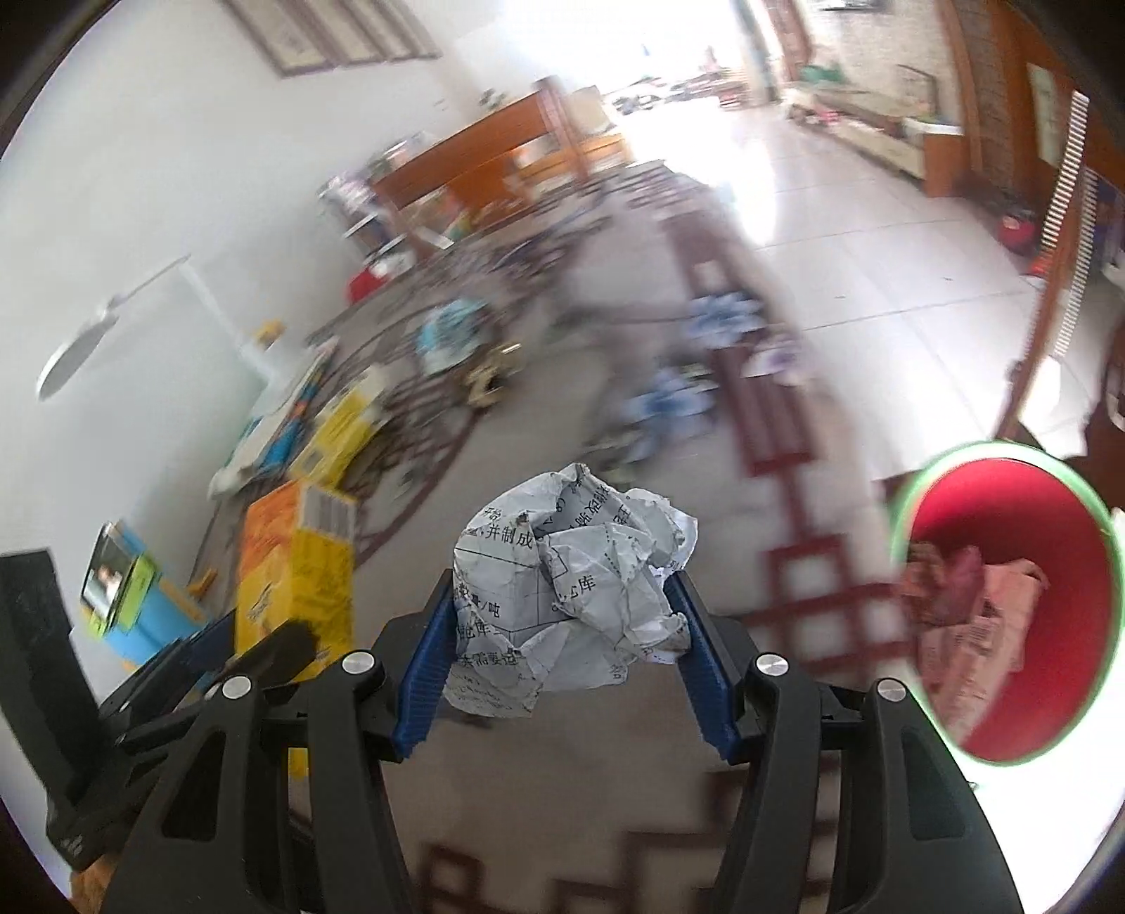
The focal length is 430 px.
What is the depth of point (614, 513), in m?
0.111
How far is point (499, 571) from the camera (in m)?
0.100
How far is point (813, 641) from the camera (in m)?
0.155
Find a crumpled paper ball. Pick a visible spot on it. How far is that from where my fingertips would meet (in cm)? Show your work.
Where the fingertips would meet: pixel (566, 593), depth ≈ 12.9 cm
Crumpled paper ball: pixel (574, 583), depth ≈ 9.7 cm
Forward = object depth - fingertip depth = 9.7 - 12.9 = -3.2 cm
Right of the fingertips ≈ 0.1 cm
Down from the fingertips ≈ -1.1 cm
Distance = √(forward² + right² + down²) = √((-3.2)² + 0.1² + (-1.1)²) = 3.4 cm
